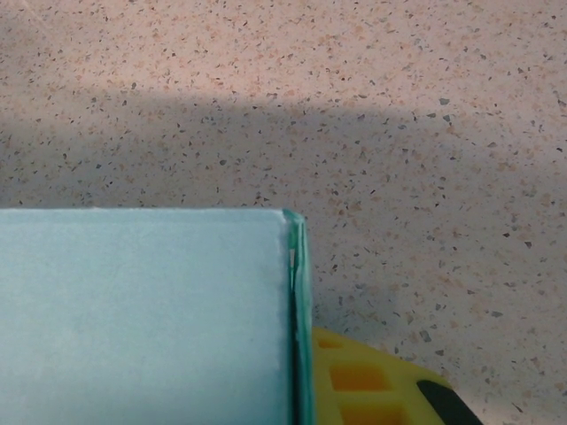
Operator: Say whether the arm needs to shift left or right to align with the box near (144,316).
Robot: Left
